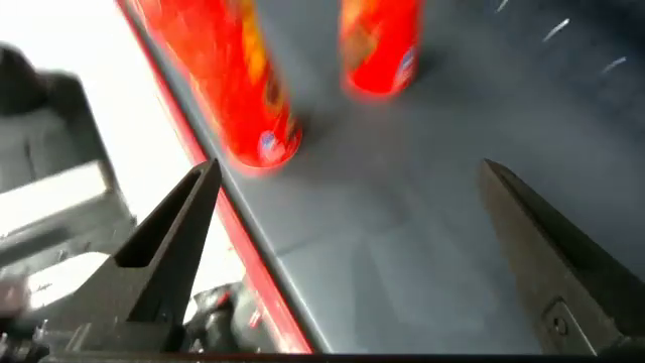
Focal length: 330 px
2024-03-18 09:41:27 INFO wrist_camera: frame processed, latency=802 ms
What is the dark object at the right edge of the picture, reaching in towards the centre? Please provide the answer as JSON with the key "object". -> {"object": "gripper finger"}
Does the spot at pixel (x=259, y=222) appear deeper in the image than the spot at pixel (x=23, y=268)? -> No
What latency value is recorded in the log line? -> 802 ms
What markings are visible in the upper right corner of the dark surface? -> Short, light-coloured streaks
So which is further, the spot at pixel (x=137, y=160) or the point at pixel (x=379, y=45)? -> The spot at pixel (x=137, y=160)
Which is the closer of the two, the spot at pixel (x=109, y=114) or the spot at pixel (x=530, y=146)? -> The spot at pixel (x=530, y=146)
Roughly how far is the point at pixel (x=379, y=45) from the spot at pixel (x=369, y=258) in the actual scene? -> 15.9cm
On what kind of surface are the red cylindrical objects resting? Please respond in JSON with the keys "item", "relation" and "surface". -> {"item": "red cylindrical objects", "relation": "on", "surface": "dark grey flat surface"}
